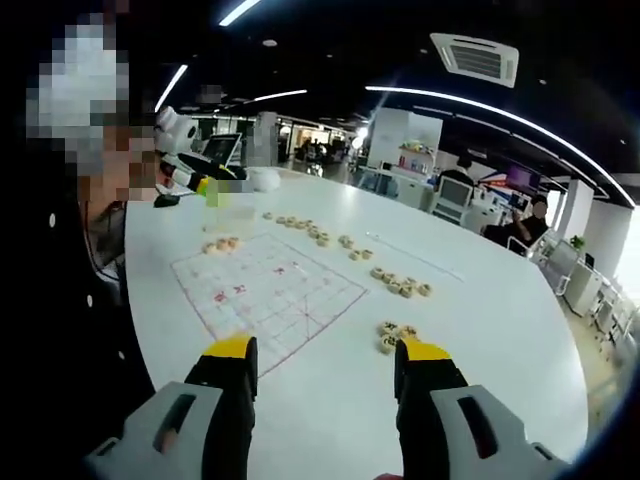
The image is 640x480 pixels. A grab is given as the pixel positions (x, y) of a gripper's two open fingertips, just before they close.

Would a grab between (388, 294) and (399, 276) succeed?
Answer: Yes

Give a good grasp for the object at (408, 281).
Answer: [[392, 293], [404, 276]]

